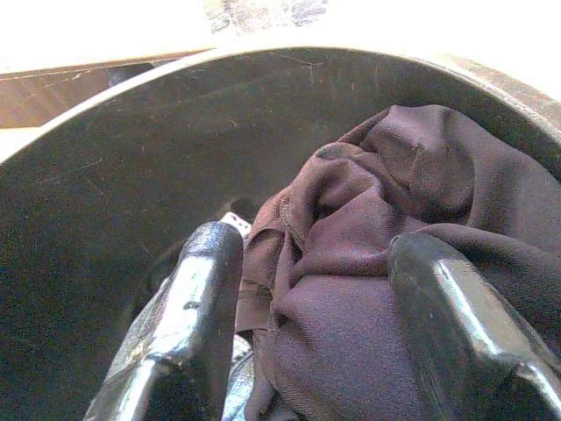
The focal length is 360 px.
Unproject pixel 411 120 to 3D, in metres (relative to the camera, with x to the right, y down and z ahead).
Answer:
(0.048, -0.034, 0.135)

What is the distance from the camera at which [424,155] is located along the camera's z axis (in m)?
0.121

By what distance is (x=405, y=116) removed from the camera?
0.456ft

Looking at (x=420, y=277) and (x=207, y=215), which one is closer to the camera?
(x=420, y=277)

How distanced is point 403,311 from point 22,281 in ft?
0.727

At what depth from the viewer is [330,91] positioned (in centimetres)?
18.0

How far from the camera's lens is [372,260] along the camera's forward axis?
11.8 cm

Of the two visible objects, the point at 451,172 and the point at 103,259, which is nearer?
the point at 451,172

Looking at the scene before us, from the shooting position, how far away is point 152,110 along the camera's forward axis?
0.201m

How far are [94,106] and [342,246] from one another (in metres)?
0.147

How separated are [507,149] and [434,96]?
3.9cm

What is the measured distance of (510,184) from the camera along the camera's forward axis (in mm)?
105

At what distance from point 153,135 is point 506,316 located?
0.673ft

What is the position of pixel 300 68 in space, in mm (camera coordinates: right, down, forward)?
(8, -71, 179)

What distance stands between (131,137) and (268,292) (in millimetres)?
123

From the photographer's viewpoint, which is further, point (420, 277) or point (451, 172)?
point (451, 172)

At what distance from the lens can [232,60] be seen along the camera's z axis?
0.182m

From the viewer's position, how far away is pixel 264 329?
20.3 centimetres

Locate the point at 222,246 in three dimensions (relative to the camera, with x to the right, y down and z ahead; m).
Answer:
(-0.014, 0.008, 0.080)

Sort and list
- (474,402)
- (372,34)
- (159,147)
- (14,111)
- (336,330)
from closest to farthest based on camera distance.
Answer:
(474,402), (336,330), (372,34), (159,147), (14,111)

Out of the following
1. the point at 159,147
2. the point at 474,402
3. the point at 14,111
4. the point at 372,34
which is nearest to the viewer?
the point at 474,402

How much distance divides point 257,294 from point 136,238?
0.113 metres

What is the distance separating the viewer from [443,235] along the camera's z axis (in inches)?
3.66
